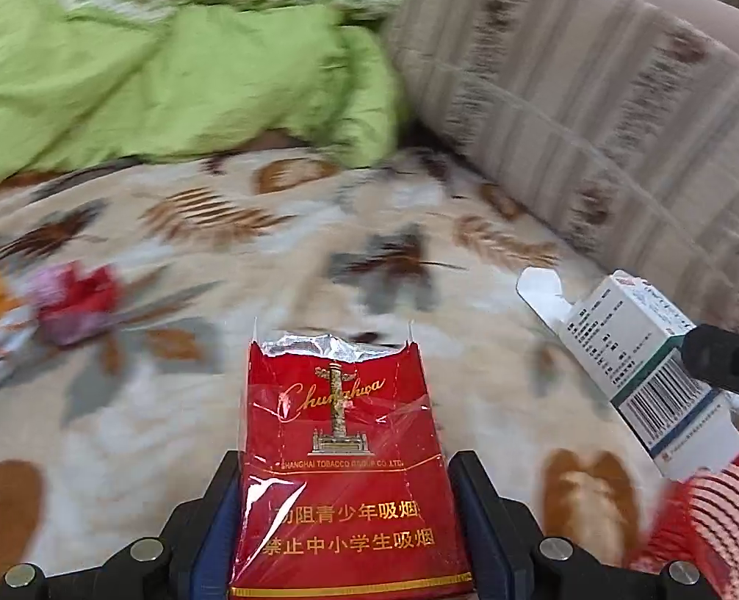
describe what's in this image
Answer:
A gripper has a red Chunghwa cigarette pack between its jaws over a leaf-patterned blanket, with an open white box on the right, a crumpled pink and red item on the left, and green fabric and a striped cushion behind.
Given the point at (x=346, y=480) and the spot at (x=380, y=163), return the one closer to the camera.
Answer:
the point at (x=346, y=480)
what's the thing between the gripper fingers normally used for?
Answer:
It's a cigarette pack, used to hold and carry cigarettes.
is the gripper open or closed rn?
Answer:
Its jaws are apart, with a red pack sitting between them.
